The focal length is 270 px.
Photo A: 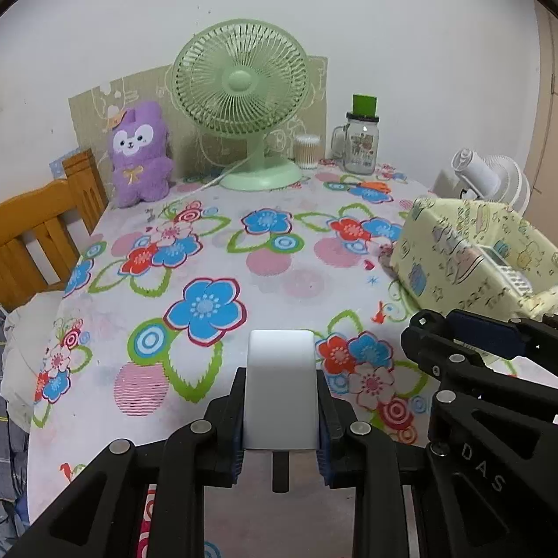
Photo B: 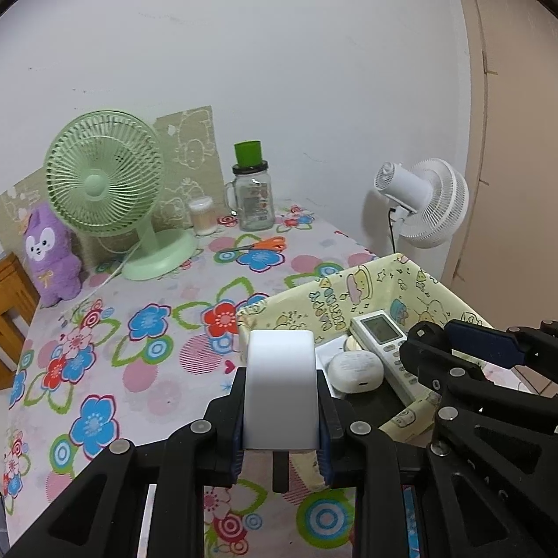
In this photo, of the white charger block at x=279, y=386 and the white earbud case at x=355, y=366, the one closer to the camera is the white charger block.
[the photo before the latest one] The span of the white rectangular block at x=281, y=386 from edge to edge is twenty-five millimetres.
